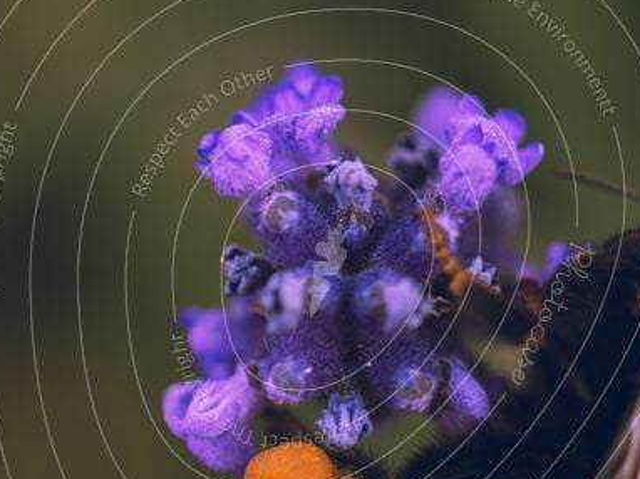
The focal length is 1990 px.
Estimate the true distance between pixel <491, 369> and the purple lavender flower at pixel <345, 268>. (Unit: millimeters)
6 millimeters
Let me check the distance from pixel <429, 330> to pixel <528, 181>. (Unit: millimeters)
7 millimeters
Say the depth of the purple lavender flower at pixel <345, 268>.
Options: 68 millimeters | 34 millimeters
68 millimeters
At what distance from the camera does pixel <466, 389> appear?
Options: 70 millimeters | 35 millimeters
70 millimeters
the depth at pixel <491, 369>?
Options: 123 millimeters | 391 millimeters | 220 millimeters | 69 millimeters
69 millimeters
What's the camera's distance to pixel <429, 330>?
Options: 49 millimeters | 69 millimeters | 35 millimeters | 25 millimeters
69 millimeters
